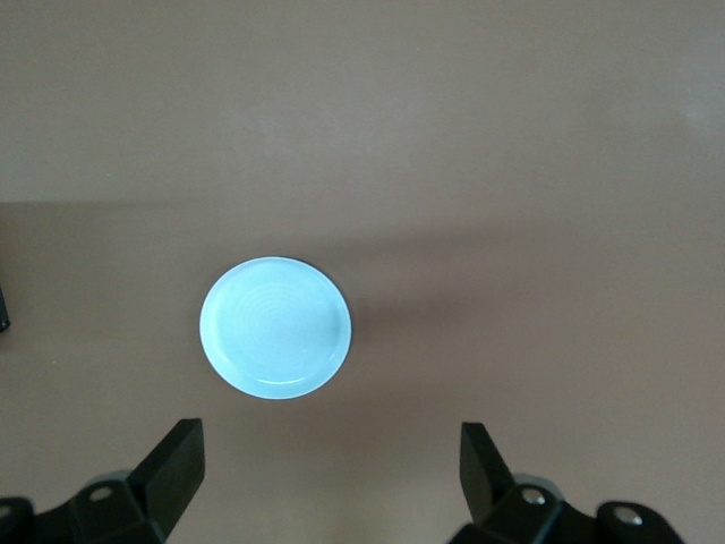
**From the camera, how far is the surface at column 75, row 367? Roughly is fine. Tell me briefly.**
It's about 22 in away.

**If you measured straight from the surface at column 551, row 195 to the surface at column 370, row 161 with a ruler, what would you get? Roughly is fine. Tell me briefly.**
Approximately 9 in.

**Where along the depth axis is the surface at column 370, row 161, counting from the camera? Roughly is fine. Tell me briefly.**
21 in, roughly.

**is the camera less than 17 in away from the surface at column 153, row 408**
No

**Tell me the distance between the surface at column 286, row 286 and the surface at column 75, row 367. Roughly is fine. Tell me briefly.**
~12 in

**What distance separates the surface at column 583, row 209 from the surface at column 153, row 408? Roughly is fine. Tell me briefly.**
Estimated: 24 in.

**What depth would a depth sensor at the camera report for the surface at column 535, row 399? Roughly is fine. Tell me briefly.**
Around 23 in.

**Report the depth value at the surface at column 583, row 209. Roughly is fine. Tell me briefly.**
The depth is 21 in.

